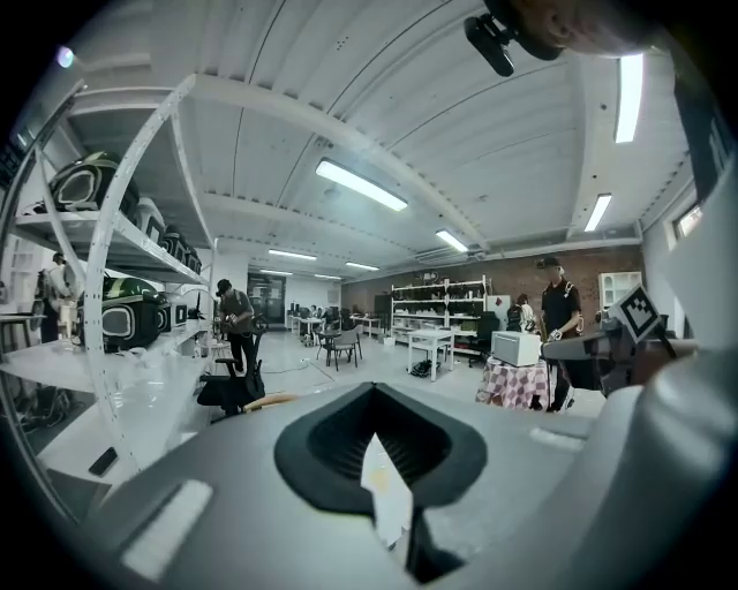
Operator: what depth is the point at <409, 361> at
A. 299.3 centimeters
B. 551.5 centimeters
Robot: A.
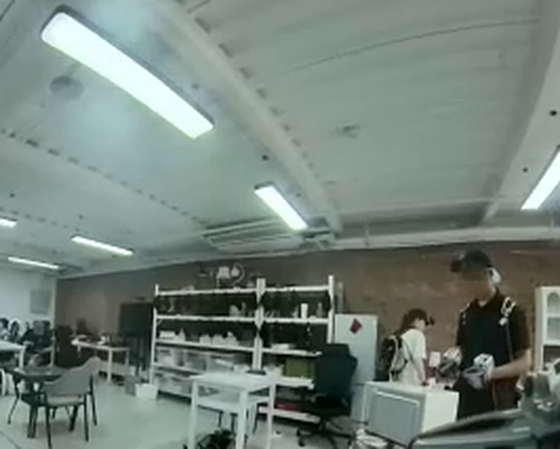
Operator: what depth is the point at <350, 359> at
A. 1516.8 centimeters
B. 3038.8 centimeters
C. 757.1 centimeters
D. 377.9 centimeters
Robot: D.
